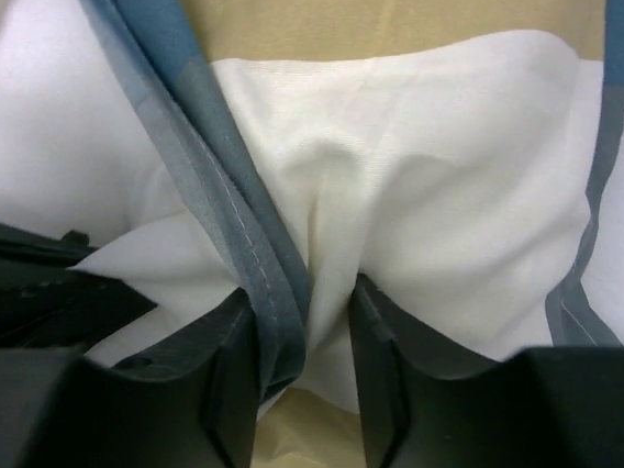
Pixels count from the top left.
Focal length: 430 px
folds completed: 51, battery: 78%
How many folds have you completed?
51 folds
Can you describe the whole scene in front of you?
Fabric with white, tan and blue-grey areas fills most of the view, with folds and creases running through it. Two dark gripper fingers reach in from the bottom, close to a gathered fold. Another black object shows at the left edge.
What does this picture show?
It shows a close-up of white, tan and blue-grey fabric bunched up around two dark gripper fingers.
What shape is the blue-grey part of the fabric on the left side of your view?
It is a long, narrow strip.
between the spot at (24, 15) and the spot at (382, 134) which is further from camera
The spot at (24, 15)
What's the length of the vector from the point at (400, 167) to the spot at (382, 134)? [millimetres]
11 mm
